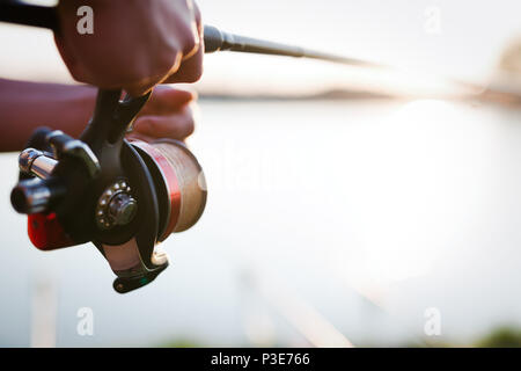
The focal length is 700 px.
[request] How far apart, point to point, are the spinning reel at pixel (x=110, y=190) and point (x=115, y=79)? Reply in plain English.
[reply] The vector from the spinning reel at pixel (x=110, y=190) to point (x=115, y=79) has a length of 3 inches.
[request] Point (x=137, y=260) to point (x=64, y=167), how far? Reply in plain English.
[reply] The actual distance between point (x=137, y=260) and point (x=64, y=167) is close to 3 inches.
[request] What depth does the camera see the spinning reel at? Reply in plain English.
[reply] From the look of it, the spinning reel is 17 inches from the camera.
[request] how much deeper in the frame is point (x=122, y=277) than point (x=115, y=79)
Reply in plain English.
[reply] The depth gap between point (x=115, y=79) and the farther point (x=122, y=277) is 3 inches.
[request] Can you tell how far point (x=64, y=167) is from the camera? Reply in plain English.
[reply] Along the camera's viewing axis, point (x=64, y=167) is 16 inches out.
